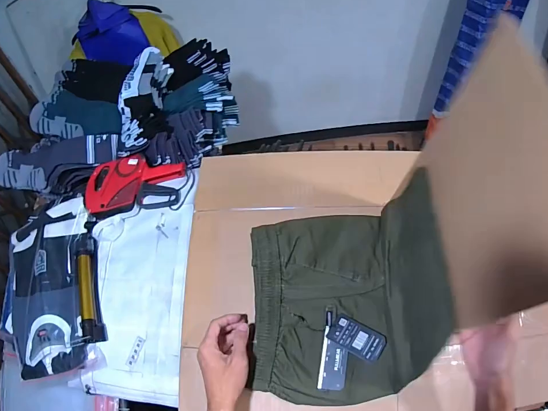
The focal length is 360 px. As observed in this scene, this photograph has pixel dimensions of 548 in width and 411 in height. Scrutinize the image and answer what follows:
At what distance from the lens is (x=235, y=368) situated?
0.458 m

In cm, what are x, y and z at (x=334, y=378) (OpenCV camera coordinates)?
(8.8, 26.2, 48.7)

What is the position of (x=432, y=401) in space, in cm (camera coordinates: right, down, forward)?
(24.6, 30.4, 45.2)

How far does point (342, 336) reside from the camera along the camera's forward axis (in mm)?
513

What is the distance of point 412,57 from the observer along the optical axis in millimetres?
1518

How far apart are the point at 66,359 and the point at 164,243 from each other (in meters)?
0.312

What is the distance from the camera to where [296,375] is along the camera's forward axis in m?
0.496

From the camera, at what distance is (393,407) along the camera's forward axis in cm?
46.8

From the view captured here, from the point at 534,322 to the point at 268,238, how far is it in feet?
1.669

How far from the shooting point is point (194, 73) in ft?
2.830

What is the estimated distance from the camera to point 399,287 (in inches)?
18.69

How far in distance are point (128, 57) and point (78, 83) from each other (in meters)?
0.278

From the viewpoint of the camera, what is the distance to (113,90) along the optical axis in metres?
0.857

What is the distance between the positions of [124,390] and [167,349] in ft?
0.391

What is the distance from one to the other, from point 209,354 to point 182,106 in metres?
0.588

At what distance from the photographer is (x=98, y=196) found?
68.1cm

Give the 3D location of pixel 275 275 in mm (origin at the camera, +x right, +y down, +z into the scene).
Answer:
(1, 113, 571)

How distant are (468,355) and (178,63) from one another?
928 mm
